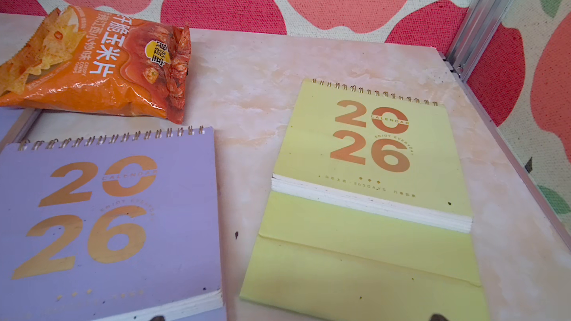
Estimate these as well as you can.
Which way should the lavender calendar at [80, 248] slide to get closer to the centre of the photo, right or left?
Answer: right
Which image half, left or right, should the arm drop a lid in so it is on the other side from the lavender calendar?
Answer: right
